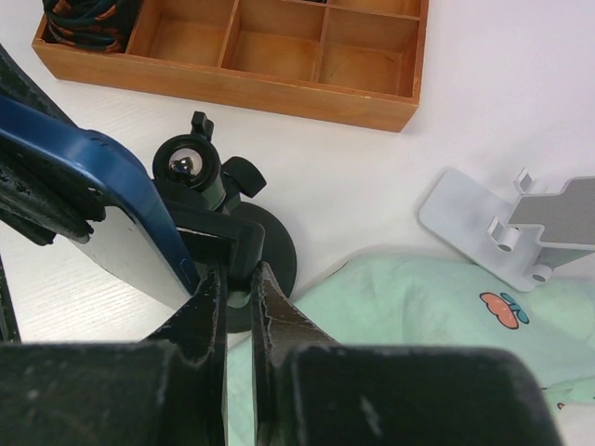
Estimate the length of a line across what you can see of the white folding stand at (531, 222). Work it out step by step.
Real size ~ 9.1 cm
Endpoints: (530, 290), (532, 178)
Apparent size = sqrt((532 - 530)**2 + (290 - 178)**2) = 112 px
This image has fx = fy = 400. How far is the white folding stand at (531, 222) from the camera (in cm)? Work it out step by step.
Depth = focal length * real size / apparent size = 400 * 9.1 / 112 = 32.5 cm
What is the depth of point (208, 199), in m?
0.166
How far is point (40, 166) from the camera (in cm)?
8.8
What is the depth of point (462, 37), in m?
0.407
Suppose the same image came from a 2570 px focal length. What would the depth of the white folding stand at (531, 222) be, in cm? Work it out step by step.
Depth = focal length * real size / apparent size = 2570 * 9.1 / 112 = 208.8 cm
